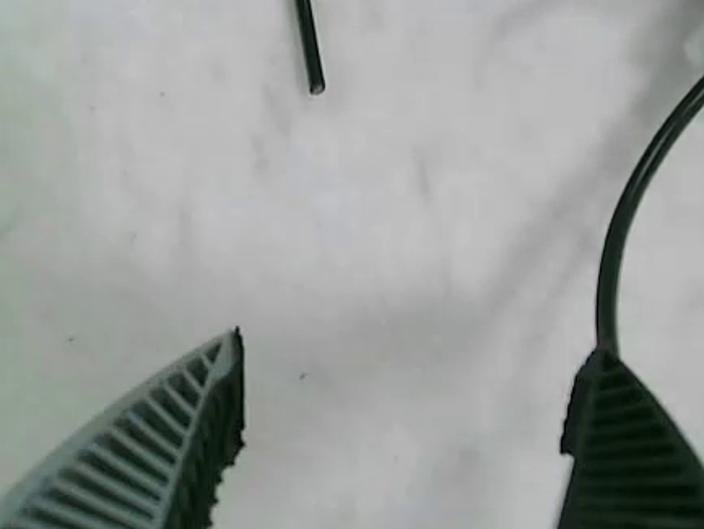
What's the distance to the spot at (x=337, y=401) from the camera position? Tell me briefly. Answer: Maybe 15.9 centimetres.
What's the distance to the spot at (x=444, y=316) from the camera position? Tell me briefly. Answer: Maybe 15.7 centimetres.
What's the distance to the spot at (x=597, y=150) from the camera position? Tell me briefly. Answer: Maybe 15.4 centimetres.
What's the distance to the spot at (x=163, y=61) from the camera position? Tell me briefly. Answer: Maybe 16.9 centimetres.
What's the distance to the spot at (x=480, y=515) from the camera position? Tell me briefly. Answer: Maybe 15.4 centimetres.
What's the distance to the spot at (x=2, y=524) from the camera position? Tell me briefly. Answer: Maybe 8.1 centimetres.
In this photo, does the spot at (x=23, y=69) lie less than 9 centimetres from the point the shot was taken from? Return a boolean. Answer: False
